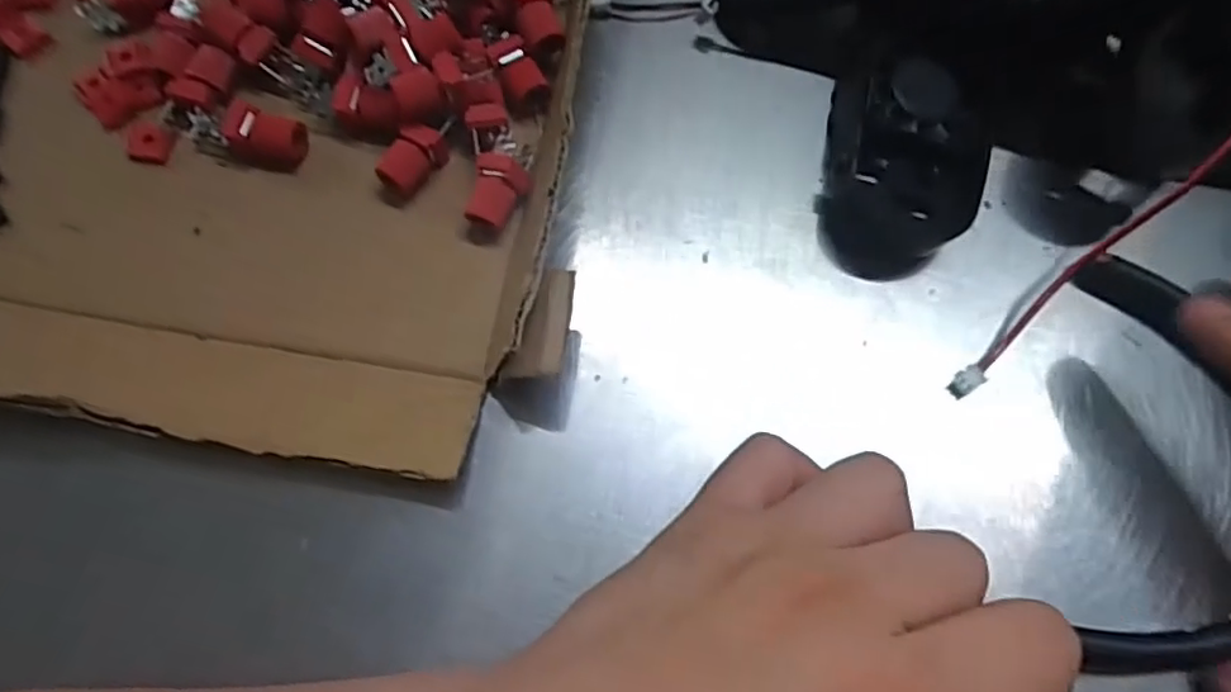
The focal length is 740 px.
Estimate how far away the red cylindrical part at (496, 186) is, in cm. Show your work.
Edge pixels: (507, 152), (490, 228)
True size ≈ 2.6 cm
Apparent size = √((507 − 490)² + (228 − 152)²) = 78 px
Depth = focal length × true size / apparent size = 740 × 2.6 / 78 = 24.7 cm
